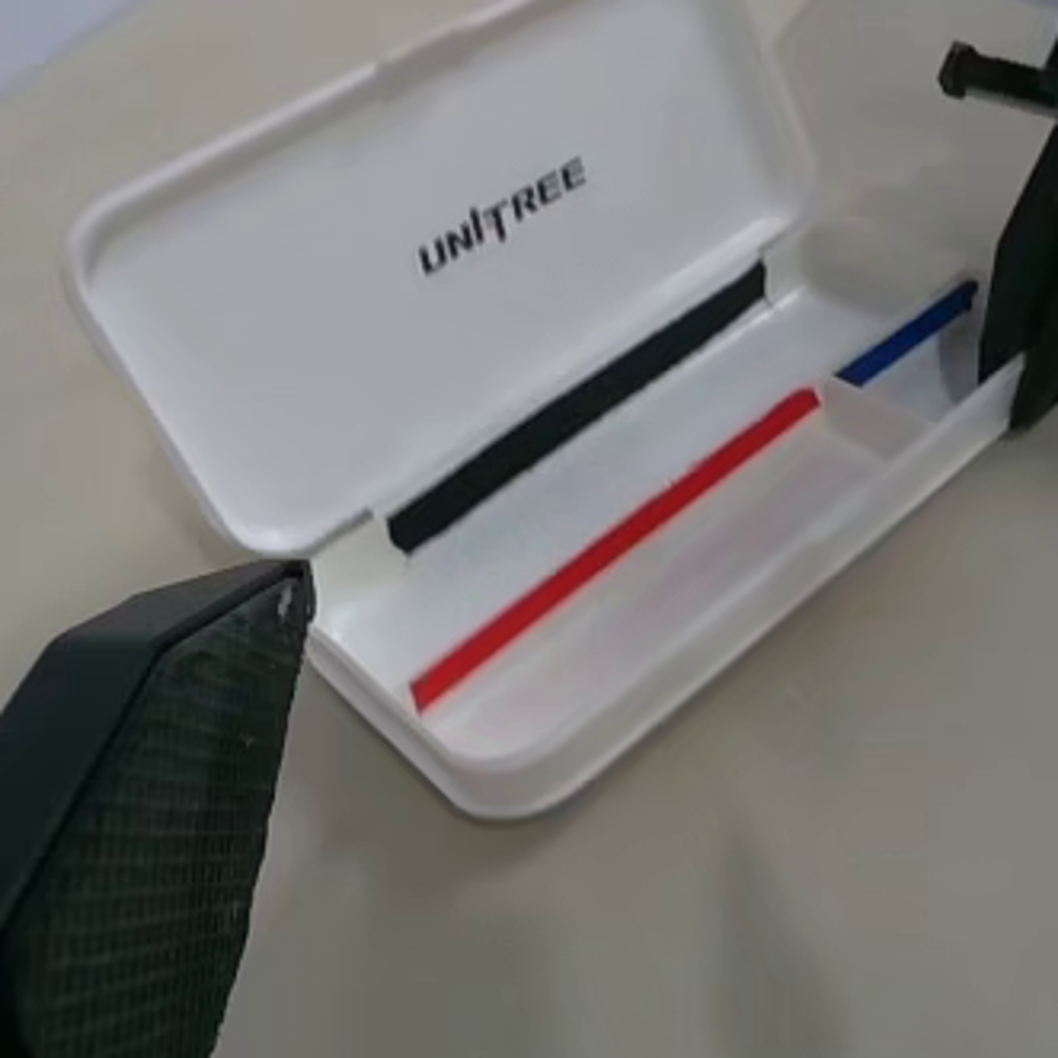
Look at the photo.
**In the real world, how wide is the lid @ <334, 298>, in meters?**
0.091m

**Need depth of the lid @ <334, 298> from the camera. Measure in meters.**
0.282m

